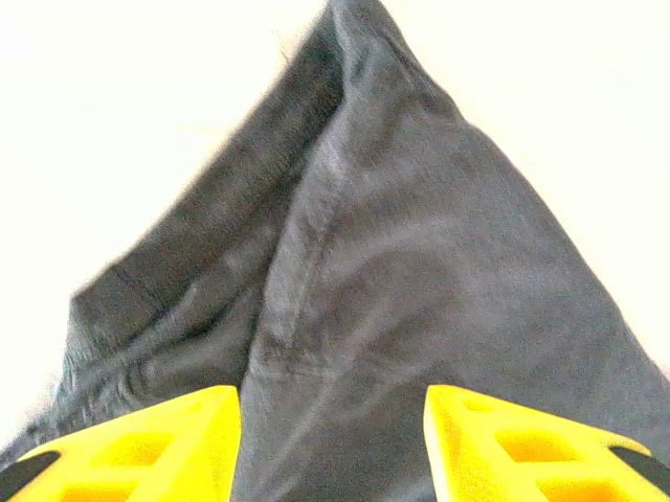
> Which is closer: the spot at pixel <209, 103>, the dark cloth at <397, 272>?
The spot at pixel <209, 103>
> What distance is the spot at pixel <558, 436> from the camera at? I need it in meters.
0.067 meters
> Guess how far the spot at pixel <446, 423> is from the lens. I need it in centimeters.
7.8 centimeters
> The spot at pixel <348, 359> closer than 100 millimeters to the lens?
No
